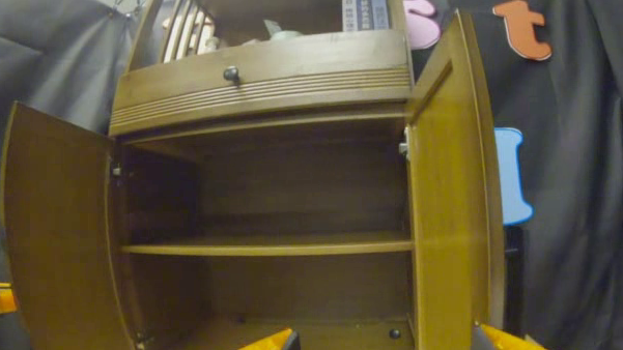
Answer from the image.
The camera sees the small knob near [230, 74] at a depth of 0.519 meters.
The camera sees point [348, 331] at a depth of 0.739 meters.
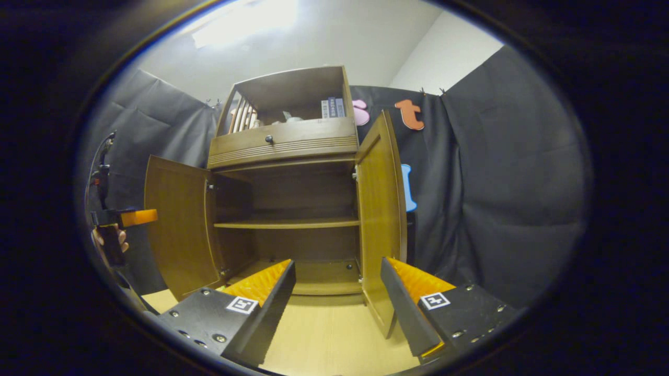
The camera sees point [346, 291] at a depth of 0.524 meters.
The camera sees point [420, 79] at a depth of 1.227 meters.
